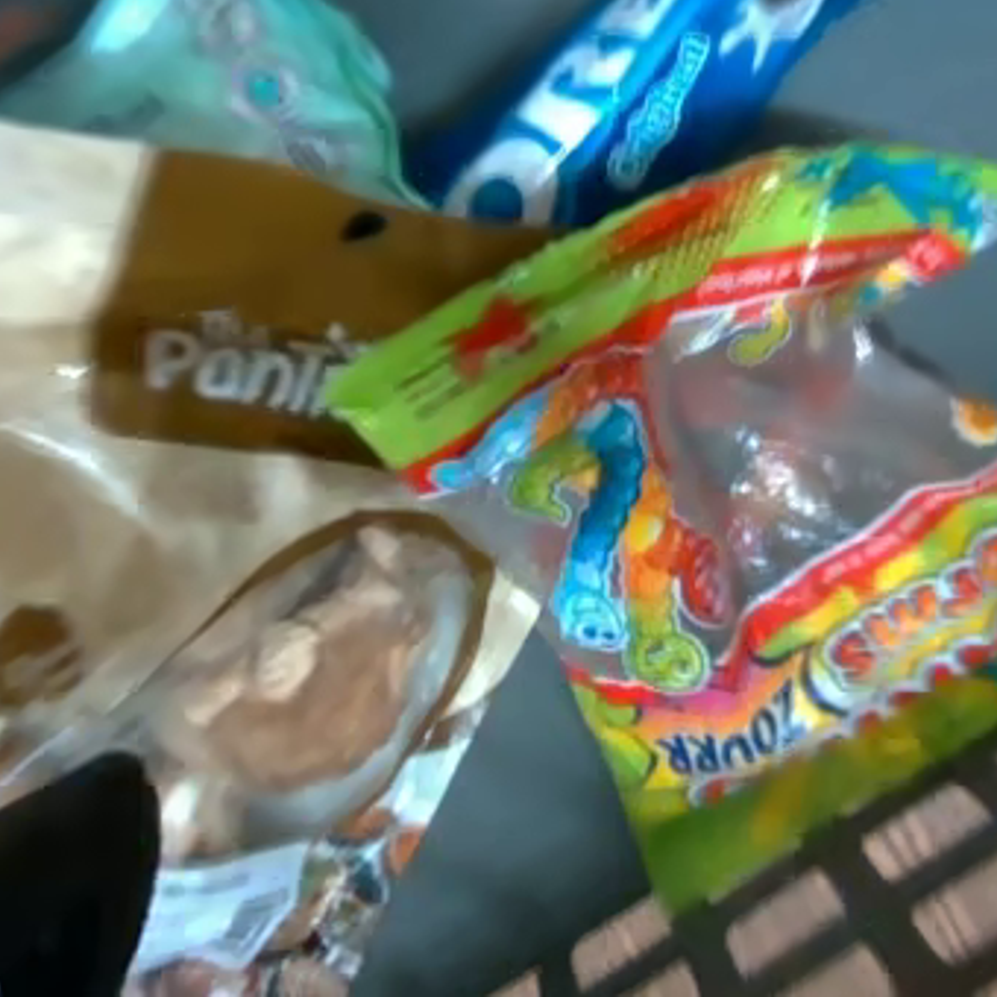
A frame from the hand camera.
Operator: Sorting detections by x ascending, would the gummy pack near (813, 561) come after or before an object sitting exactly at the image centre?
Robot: after
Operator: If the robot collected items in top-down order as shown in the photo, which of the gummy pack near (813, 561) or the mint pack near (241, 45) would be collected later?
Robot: the gummy pack
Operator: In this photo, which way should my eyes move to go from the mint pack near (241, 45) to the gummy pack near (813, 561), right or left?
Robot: right
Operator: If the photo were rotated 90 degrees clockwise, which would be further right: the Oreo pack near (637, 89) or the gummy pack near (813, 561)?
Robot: the Oreo pack
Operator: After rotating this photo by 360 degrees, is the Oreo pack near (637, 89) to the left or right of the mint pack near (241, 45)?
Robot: right
